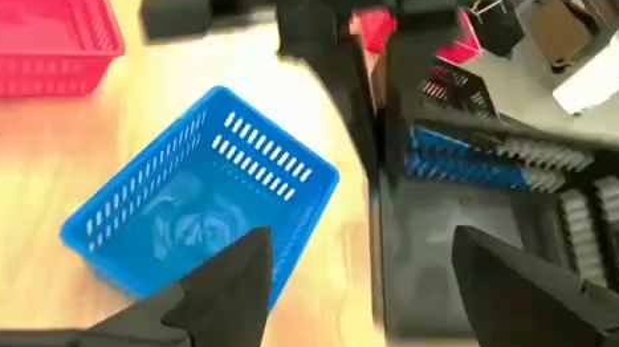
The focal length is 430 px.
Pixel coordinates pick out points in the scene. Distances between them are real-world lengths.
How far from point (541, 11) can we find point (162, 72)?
3711 millimetres

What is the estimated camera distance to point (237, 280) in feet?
0.247

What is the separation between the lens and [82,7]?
327mm

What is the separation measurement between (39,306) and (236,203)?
0.140 meters

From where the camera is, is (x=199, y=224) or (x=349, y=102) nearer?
(x=349, y=102)

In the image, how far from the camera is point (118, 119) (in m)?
0.321

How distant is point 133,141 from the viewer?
317 millimetres

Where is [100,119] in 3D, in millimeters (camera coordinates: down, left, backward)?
(-39, 151, -313)

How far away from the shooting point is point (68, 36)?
1.104 ft

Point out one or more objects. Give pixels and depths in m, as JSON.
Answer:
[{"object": "black basket", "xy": [436, 244], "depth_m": 0.237}, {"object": "blue basket", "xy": [200, 207], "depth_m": 0.314}]

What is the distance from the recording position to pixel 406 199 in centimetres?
23.4

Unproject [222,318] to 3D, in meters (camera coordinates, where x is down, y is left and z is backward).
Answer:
(0.023, 0.014, -0.068)

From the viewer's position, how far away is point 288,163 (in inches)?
12.78

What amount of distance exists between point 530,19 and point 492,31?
96.3cm

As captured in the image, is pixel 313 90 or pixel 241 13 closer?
pixel 241 13

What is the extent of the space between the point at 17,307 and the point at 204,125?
15.8cm

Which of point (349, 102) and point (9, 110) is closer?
point (349, 102)

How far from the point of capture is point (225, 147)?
335 millimetres
